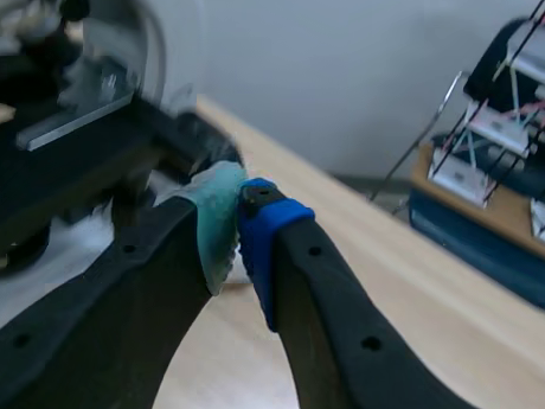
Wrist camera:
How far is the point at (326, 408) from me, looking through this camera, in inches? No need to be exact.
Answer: Its depth is about 3 in.
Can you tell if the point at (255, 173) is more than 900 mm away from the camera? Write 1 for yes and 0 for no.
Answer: 0
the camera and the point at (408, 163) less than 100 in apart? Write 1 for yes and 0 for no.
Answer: 1
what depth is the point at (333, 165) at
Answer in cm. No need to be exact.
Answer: Somewhere near 162 cm.
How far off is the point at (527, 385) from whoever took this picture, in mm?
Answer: Approximately 446 mm.
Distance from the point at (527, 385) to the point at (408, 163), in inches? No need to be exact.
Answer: Roughly 43 in.
